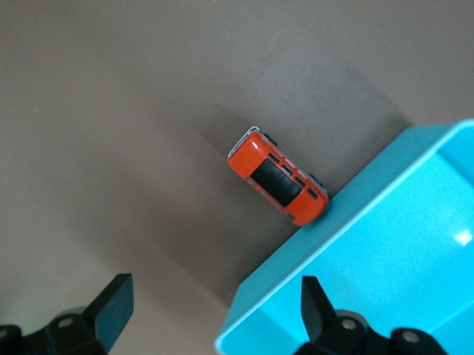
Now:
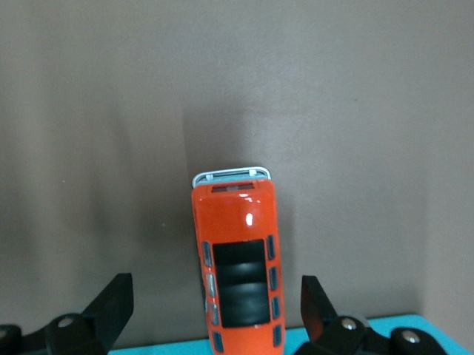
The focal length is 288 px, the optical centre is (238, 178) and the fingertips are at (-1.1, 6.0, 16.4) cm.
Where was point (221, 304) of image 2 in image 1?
[274, 197]
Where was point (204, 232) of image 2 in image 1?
[244, 176]
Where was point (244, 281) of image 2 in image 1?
[275, 179]
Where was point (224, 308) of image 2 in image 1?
[277, 197]
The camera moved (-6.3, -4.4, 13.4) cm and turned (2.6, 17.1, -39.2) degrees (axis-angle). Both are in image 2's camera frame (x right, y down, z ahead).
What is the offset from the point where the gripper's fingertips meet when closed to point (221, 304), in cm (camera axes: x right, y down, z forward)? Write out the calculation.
Match in image 1: (274, 197)
Lens distortion: small
With the camera's turn undone = (274, 197) rotated by (-2.6, -17.1, 39.2) degrees = (169, 200)
Parallax in y = 200 − 304 = -104 px
Pixels from centre = 200 − 178 = 22 px
Depth = (focal length × move down − pixels from centre × move ahead) ÷ parallax = (288 × (-4.4) − 22 × 13.4) ÷ (-104) = (-1267.2 − 294.8) ÷ (-104) = -1562 ÷ (-104) = 15.0 cm
Right of the camera = (x − centre x) × depth ÷ focal length = (221 − 238) × 15.0 ÷ 288 = -0.9 cm
Down from the camera = (y − centre y) × depth ÷ focal length = (304 − 178) × 15.0 ÷ 288 = 6.6 cm
From the fingertips = (right, down, depth) − fingertips = (-0.9, 6.6, 15.0) − (-1.1, 6.0, 16.4) = (0.2, 0.6, -1.4) cm
If I closed now, would that point be between the fingertips? yes
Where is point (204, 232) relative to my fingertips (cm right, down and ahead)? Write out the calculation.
Match in image 1: (244, 176)
Lens distortion: small
With the camera's turn undone = (244, 176) rotated by (-2.6, -17.1, 39.2) degrees = (158, 164)
Parallax in y = 164 − 232 = -68 px
Pixels from centre = 164 − 178 = -14 px
Depth = (focal length × move down − pixels from centre × move ahead) ÷ parallax = (288 × (-4.4) − (-14) × 13.4) ÷ (-68) = (-1267.2 − (-187.6)) ÷ (-68) = -1079.6 ÷ (-68) = 15.9 cm
Right of the camera = (x − centre x) × depth ÷ focal length = (204 − 238) × 15.9 ÷ 288 = -1.9 cm
Down from the camera = (y − centre y) × depth ÷ focal length = (232 − 178) × 15.9 ÷ 288 = 3.0 cm
From the fingertips = (right, down, depth) − fingertips = (-1.9, 3.0, 15.9) − (-1.1, 6.0, 16.4) = (-0.8, -3.0, -0.5) cm
If I closed now, would that point be between the fingertips? no
